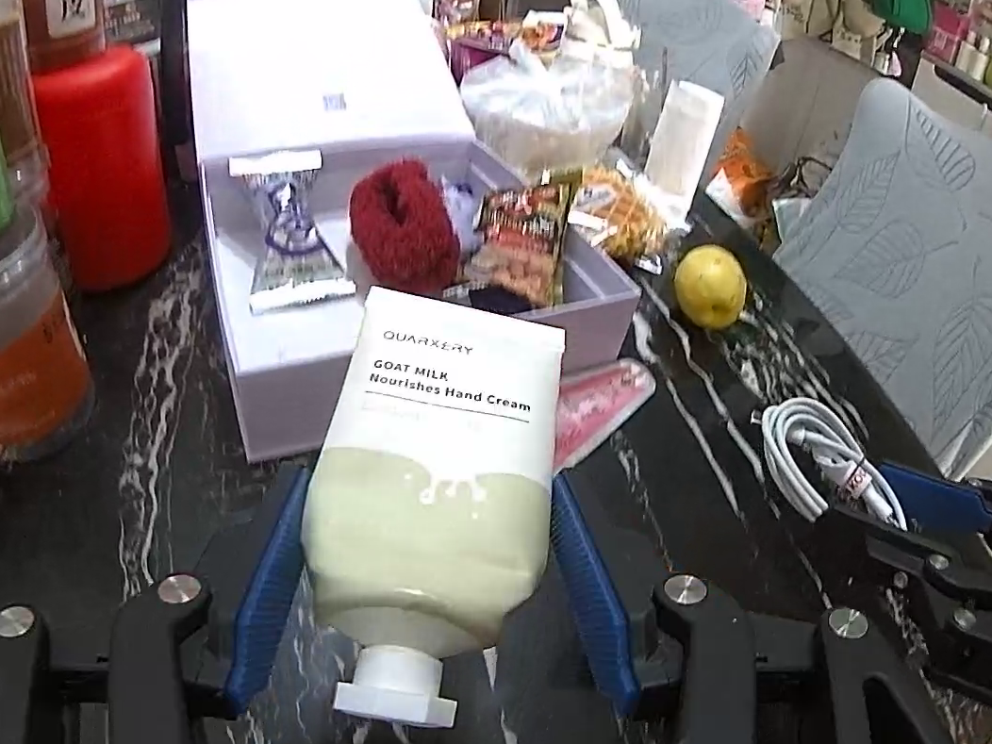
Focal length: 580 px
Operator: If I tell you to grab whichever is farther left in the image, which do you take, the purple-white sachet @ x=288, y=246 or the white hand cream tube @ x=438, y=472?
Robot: The purple-white sachet.
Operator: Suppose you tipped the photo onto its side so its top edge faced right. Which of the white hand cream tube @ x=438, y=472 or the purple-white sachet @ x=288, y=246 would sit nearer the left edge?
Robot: The white hand cream tube.
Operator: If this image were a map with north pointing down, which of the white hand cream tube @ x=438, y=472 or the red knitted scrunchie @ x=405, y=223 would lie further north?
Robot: The white hand cream tube.
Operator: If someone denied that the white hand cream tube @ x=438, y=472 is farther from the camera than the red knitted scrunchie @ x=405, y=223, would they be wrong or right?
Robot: Right.
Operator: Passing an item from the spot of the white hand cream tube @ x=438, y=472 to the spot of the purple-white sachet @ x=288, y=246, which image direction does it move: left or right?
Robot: Left.
